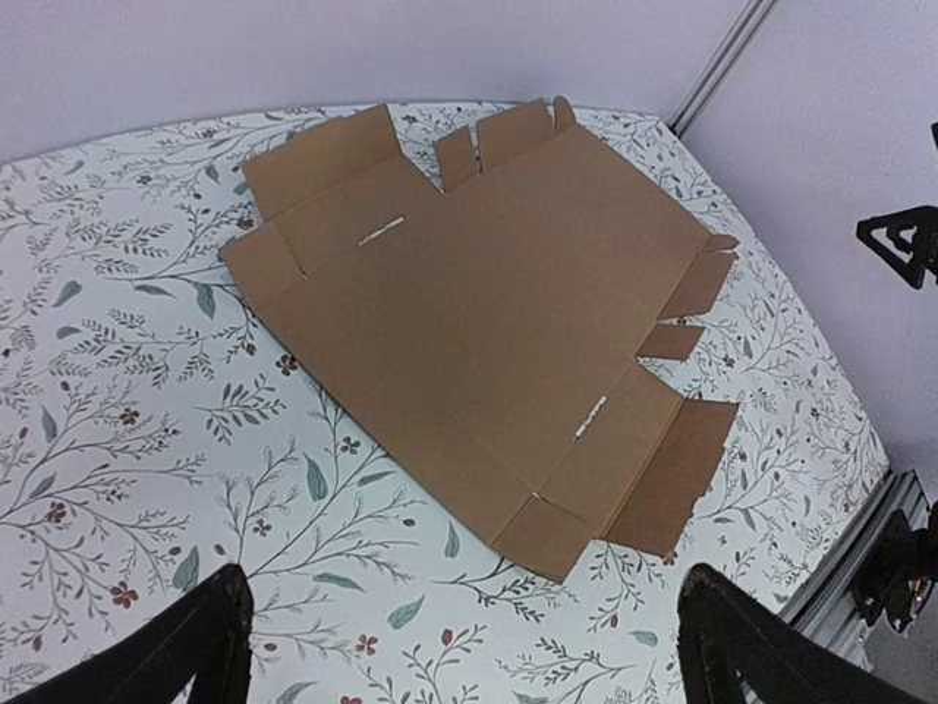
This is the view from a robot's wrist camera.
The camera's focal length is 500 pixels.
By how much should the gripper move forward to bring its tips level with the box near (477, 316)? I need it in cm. 34.8 centimeters
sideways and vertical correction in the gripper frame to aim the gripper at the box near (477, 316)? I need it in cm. right 0.9 centimeters, down 7.5 centimeters
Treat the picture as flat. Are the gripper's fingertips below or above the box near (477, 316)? below
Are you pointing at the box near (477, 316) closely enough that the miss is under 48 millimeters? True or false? false
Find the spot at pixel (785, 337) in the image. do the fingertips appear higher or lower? lower
